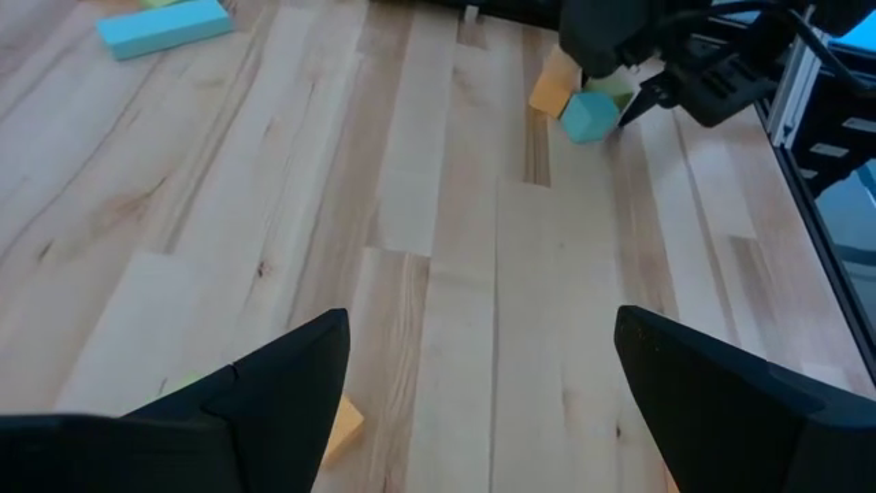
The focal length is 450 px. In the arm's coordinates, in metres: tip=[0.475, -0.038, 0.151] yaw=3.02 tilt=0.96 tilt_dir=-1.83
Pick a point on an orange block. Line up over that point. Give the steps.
Orange block: pixel (348, 426)
Where the gripper would land: (407, 445)
Error right in the picture ≈ -0.031 m
Error up in the picture ≈ 0.001 m
Picture right, in the arm's axes = (cos(yaw), sin(yaw)) = (cos(3.02), sin(3.02)) = (-0.993, 0.121)
Picture up, in the arm's axes = (-sin(yaw), cos(yaw)) = (-0.121, -0.993)
Move = error right · picture right + error up · picture up = -0.031 · (-0.993, 0.121) + 0.001 · (-0.121, -0.993) = (0.031, -0.005) m
Target = tip + move = (0.475, -0.038) + (0.031, -0.005) = (0.506, -0.043) m
Distance to move = √(0.031² + (-0.005)²) = 0.031 m
Lined up already (within 0.02 m)? 0.031 ≥ 0.02, so no
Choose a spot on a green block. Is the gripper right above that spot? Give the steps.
Green block: pixel (622, 95)
Where the gripper would land: (407, 445)
Error right in the picture ≈ 0.170 m
Error up in the picture ≈ 0.280 m
Picture right, in the arm's axes = (cos(yaw), sin(yaw)) = (cos(3.02), sin(3.02)) = (-0.993, 0.121)
Picture up, in the arm's axes = (-sin(yaw), cos(yaw)) = (-0.121, -0.993)
Move = error right · picture right + error up · picture up = 0.170 · (-0.993, 0.121) + 0.280 · (-0.121, -0.993) = (-0.203, -0.257) m
Target = tip + move = (0.475, -0.038) + (-0.203, -0.257) = (0.272, -0.295) m
Distance to move = √((-0.203)² + (-0.257)²) = 0.328 m
Lined up (within 0.02 m)? 0.328 ≥ 0.02, so no
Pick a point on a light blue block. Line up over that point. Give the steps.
Light blue block: pixel (589, 118)
Where the gripper would land: (407, 445)
Error right in the picture ≈ 0.134 m
Error up in the picture ≈ 0.245 m
Picture right, in the arm's axes = (cos(yaw), sin(yaw)) = (cos(3.02), sin(3.02)) = (-0.993, 0.121)
Picture up, in the arm's axes = (-sin(yaw), cos(yaw)) = (-0.121, -0.993)
Move = error right · picture right + error up · picture up = 0.134 · (-0.993, 0.121) + 0.245 · (-0.121, -0.993) = (-0.163, -0.227) m
Target = tip + move = (0.475, -0.038) + (-0.163, -0.227) = (0.312, -0.265) m
Distance to move = √((-0.163)² + (-0.227)²) = 0.279 m
Lined up already (within 0.02 m)? 0.279 ≥ 0.02, so no
